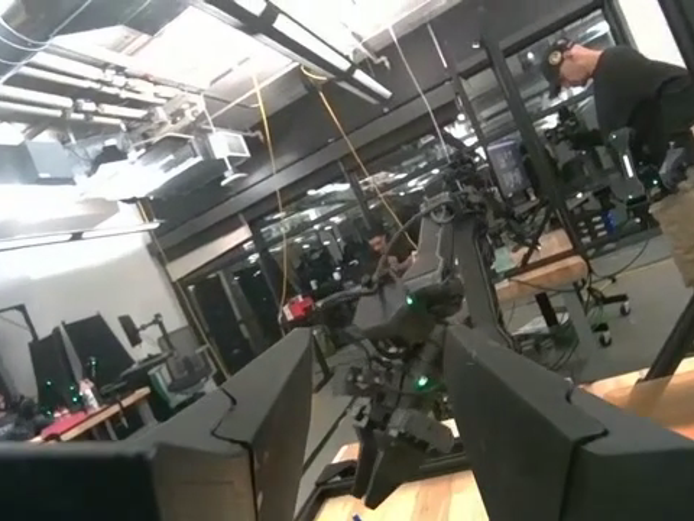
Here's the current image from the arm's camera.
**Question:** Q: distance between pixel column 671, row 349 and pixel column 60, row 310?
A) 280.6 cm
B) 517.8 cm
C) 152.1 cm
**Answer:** B

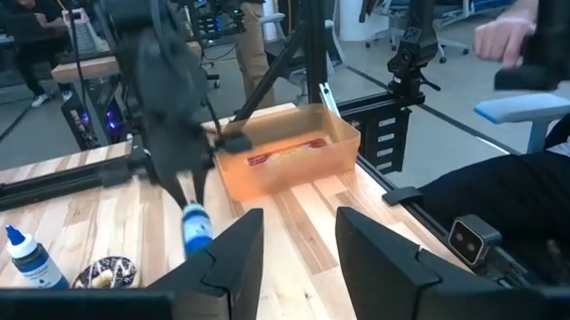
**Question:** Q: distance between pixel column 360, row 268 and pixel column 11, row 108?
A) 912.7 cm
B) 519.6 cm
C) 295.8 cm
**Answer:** B

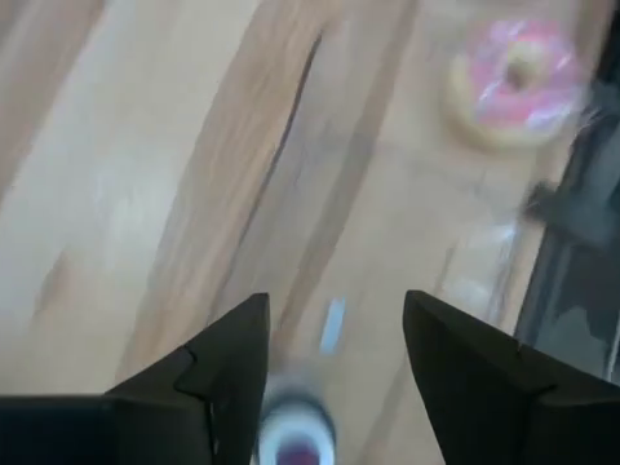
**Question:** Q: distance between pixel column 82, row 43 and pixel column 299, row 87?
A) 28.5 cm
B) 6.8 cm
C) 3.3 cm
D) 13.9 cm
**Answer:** D

